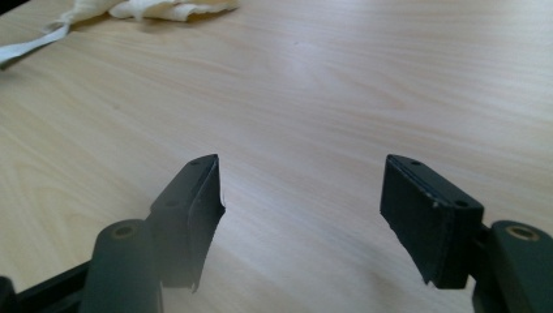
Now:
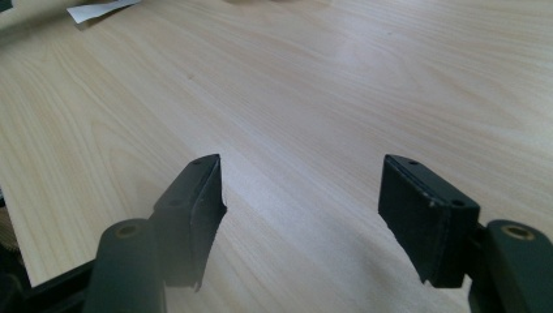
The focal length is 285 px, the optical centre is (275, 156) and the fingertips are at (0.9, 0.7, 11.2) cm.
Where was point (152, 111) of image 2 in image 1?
[79, 144]
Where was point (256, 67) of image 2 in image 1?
[179, 89]
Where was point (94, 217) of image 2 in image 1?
[23, 258]
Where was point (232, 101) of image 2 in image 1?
[158, 124]
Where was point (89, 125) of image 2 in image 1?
[13, 169]
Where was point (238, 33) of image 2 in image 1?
[161, 60]
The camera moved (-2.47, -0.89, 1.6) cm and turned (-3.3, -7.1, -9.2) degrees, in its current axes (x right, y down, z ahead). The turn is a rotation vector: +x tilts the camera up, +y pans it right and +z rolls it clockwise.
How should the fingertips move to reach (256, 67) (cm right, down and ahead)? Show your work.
In image 1: (179, 89)
Lens distortion: small
With the camera's turn undone = (179, 89) rotated by (3.3, 7.1, 9.2) degrees = (228, 62)
Disparity in x = 228 - 256 = -28 px
Pixels from centre = 228 - 275 = -47 px
Depth = (focal length * move right - pixels from centre * move ahead) / disparity = (285 * (-2.47) - (-47) * 1.6) / (-28) = (-703.95 - (-75.2)) / (-28) = -628.75 / (-28) = 22.5 cm
Right of the camera = (x - centre x) * depth / focal length = (256 - 275) * 22.5 / 285 = -1.5 cm
Down from the camera = (y - centre y) * depth / focal length = (67 - 156) * 22.5 / 285 = -7.0 cm
Offset = (right, down, depth) - fingertips = (-1.5, -7.0, 22.5) - (0.9, 0.7, 11.2) = (-2.4, -7.7, 11.3) cm
Between the fingers? no
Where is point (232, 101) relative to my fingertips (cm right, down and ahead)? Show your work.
In image 1: (158, 124)
Lens distortion: small
With the camera's turn undone = (158, 124) rotated by (3.3, 7.1, 9.2) degrees = (204, 94)
Disparity in x = 204 - 232 = -28 px
Pixels from centre = 204 - 275 = -71 px
Depth = (focal length * move right - pixels from centre * move ahead) / disparity = (285 * (-2.47) - (-71) * 1.6) / (-28) = (-703.95 - (-113.6)) / (-28) = -590.35 / (-28) = 21.1 cm
Right of the camera = (x - centre x) * depth / focal length = (232 - 275) * 21.1 / 285 = -3.2 cm
Down from the camera = (y - centre y) * depth / focal length = (101 - 156) * 21.1 / 285 = -4.1 cm
Offset = (right, down, depth) - fingertips = (-3.2, -4.1, 21.1) - (0.9, 0.7, 11.2) = (-4.1, -4.8, 9.9) cm
Between the fingers? no
